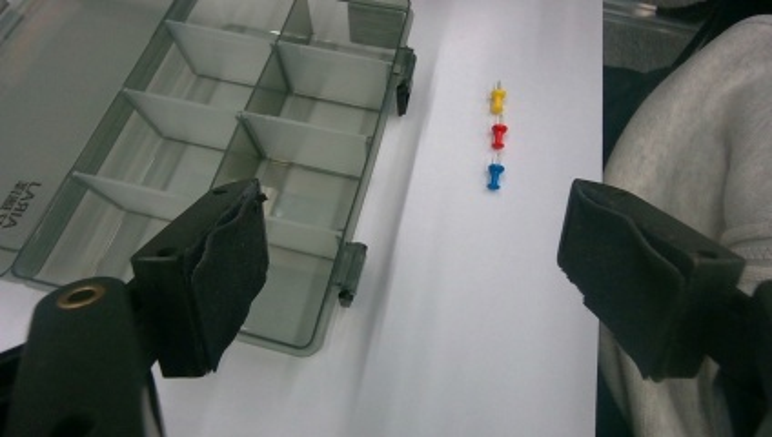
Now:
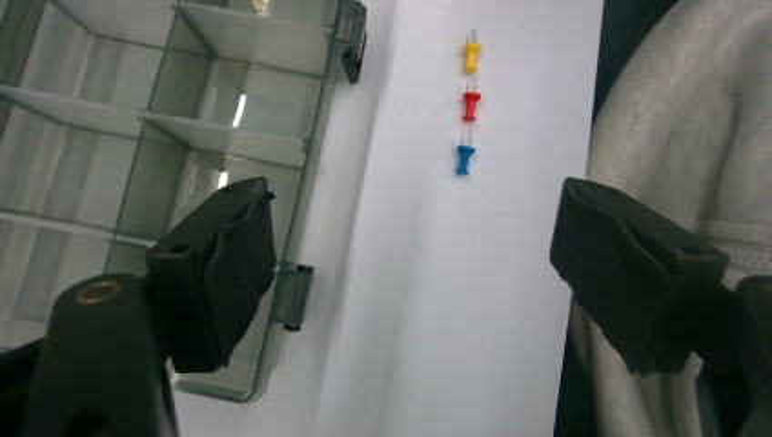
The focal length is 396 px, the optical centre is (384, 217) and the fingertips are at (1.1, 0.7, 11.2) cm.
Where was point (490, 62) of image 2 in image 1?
[513, 106]
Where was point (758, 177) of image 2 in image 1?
[755, 189]
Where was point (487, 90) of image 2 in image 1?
[511, 125]
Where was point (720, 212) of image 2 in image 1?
[727, 222]
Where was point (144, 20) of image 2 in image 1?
[242, 59]
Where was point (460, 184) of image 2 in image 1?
[491, 197]
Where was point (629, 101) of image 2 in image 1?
[634, 145]
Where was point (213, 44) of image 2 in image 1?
[292, 80]
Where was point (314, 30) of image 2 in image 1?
[377, 63]
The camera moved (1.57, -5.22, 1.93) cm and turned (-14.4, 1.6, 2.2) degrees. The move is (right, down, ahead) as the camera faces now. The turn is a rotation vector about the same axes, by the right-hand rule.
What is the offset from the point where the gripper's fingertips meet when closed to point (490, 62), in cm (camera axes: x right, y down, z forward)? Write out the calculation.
Match in image 1: (513, 106)
Lens distortion: small
Without the rotation = (513, 106) rotated by (14.4, -1.6, -2.2) degrees = (508, -16)
Parallax in y = -16 − 62 = -78 px
Pixels from centre = -16 − 217 = -233 px
Depth = (focal length × move down − pixels from centre × move ahead) ÷ parallax = (396 × (-5.22) − (-233) × 1.93) ÷ (-78) = (-2067.12 − (-449.69)) ÷ (-78) = -1617.43 ÷ (-78) = 20.7 cm
Right of the camera = (x − centre x) × depth ÷ focal length = (490 − 384) × 20.7 ÷ 396 = 5.5 cm
Down from the camera = (y − centre y) × depth ÷ focal length = (62 − 217) × 20.7 ÷ 396 = -8.1 cm
Offset = (right, down, depth) − fingertips = (5.5, -8.1, 20.7) − (1.1, 0.7, 11.2) = (4.4, -8.8, 9.5) cm
Between the fingers? no
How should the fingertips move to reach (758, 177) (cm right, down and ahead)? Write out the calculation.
Match in image 1: (755, 189)
Lens distortion: small
Without the rotation = (755, 189) rotated by (14.4, -1.6, -2.2) degrees = (751, 72)
Parallax in y = 72 − 177 = -105 px
Pixels from centre = 72 − 217 = -145 px
Depth = (focal length × move down − pixels from centre × move ahead) ÷ parallax = (396 × (-5.22) − (-145) × 1.93) ÷ (-105) = (-2067.12 − (-279.85)) ÷ (-105) = -1787.27 ÷ (-105) = 17.0 cm
Right of the camera = (x − centre x) × depth ÷ focal length = (758 − 384) × 17.0 ÷ 396 = 16.1 cm
Down from the camera = (y − centre y) × depth ÷ focal length = (177 − 217) × 17.0 ÷ 396 = -1.7 cm
Offset = (right, down, depth) − fingertips = (16.1, -1.7, 17.0) − (1.1, 0.7, 11.2) = (15.0, -2.4, 5.8) cm
Between the fingers? no
